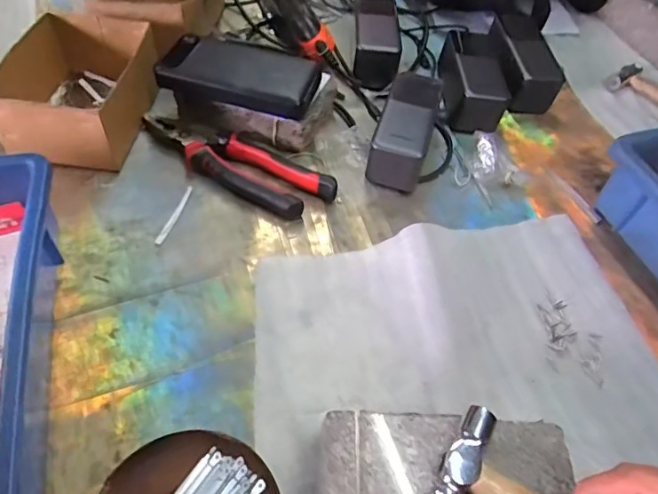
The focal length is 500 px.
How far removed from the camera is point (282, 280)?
420mm

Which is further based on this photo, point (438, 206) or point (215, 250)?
point (438, 206)

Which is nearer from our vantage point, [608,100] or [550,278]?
[550,278]

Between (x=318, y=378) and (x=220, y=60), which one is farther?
(x=220, y=60)

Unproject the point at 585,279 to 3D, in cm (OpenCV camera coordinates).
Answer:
(23.3, 2.9, 45.0)

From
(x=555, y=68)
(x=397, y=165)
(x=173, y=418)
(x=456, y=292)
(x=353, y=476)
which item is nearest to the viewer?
(x=353, y=476)

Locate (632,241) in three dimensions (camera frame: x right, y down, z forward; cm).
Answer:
(28.6, -0.5, 46.6)

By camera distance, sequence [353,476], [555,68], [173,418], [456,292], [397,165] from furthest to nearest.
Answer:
[555,68] → [397,165] → [456,292] → [173,418] → [353,476]

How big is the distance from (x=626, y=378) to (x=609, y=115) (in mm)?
377

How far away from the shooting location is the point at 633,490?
8.63 inches

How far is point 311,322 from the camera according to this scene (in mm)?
401

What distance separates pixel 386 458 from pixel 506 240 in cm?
25.9

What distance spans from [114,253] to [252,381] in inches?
6.74

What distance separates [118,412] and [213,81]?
1.033 feet

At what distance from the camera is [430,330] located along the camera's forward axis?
0.395 metres

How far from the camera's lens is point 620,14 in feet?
2.424

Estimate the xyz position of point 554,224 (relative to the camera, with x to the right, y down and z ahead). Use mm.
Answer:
(222, -22, 487)

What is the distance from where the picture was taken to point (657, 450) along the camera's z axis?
1.173ft

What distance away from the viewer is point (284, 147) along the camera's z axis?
0.518 meters

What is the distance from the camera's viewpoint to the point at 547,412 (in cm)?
37.7

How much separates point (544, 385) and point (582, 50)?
0.538 meters

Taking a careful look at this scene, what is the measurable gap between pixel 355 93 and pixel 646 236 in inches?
13.41

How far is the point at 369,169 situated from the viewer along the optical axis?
495 millimetres
